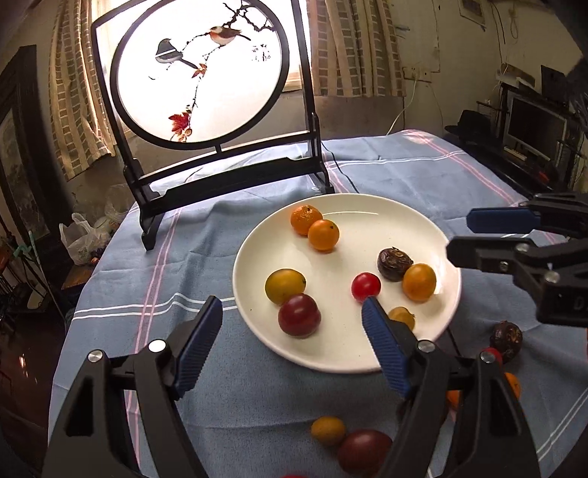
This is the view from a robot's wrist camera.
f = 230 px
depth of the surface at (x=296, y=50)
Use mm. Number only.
300
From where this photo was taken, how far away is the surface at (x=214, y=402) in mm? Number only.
165
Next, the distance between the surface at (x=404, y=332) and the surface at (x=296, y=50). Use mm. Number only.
423
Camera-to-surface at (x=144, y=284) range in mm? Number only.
287
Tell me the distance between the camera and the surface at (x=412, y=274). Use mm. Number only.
208
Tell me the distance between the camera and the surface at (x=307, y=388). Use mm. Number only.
173
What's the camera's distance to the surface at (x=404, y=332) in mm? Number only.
82
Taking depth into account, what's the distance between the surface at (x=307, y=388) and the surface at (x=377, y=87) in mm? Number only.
1042
